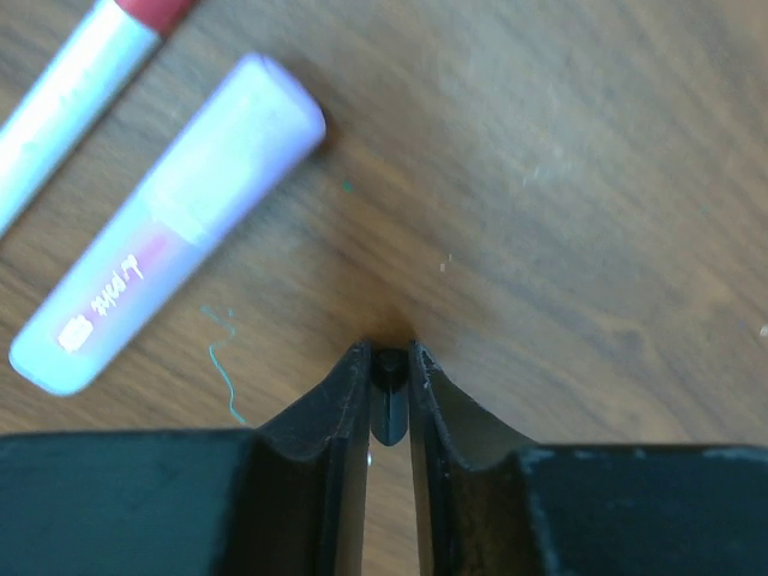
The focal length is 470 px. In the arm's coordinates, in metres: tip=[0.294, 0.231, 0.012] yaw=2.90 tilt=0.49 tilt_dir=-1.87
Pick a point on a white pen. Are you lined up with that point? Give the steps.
White pen: at (118, 35)
Spot straight below the gripper: (389, 352)
Offset right in the picture ≈ -0.062 m
Offset up in the picture ≈ 0.088 m
Picture right, in the arm's axes = (cos(yaw), sin(yaw)) = (cos(2.90), sin(2.90)) = (-0.971, 0.239)
Picture up, in the arm's axes = (-sin(yaw), cos(yaw)) = (-0.239, -0.971)
Move = offset right × picture right + offset up × picture up = -0.062 × (-0.971, 0.239) + 0.088 × (-0.239, -0.971) = (0.039, -0.100) m
Target = tip + move = (0.294, 0.231) + (0.039, -0.100) = (0.333, 0.131) m
Length of the move = √(0.039² + (-0.100)²) = 0.107 m
Lined up (within 0.02 m)? 0.107 ≥ 0.02, so no
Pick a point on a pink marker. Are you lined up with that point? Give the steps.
Pink marker: at (259, 125)
Spot straight below the gripper: (389, 352)
Offset right in the picture ≈ -0.029 m
Offset up in the picture ≈ 0.069 m
Picture right, in the arm's axes = (cos(yaw), sin(yaw)) = (cos(2.90), sin(2.90)) = (-0.971, 0.239)
Picture up, in the arm's axes = (-sin(yaw), cos(yaw)) = (-0.239, -0.971)
Move = offset right × picture right + offset up × picture up = -0.029 × (-0.971, 0.239) + 0.069 × (-0.239, -0.971) = (0.012, -0.074) m
Target = tip + move = (0.294, 0.231) + (0.012, -0.074) = (0.306, 0.157) m
Length of the move = √(0.012² + (-0.074)²) = 0.075 m
Lined up (within 0.02 m)? 0.075 ≥ 0.02, so no
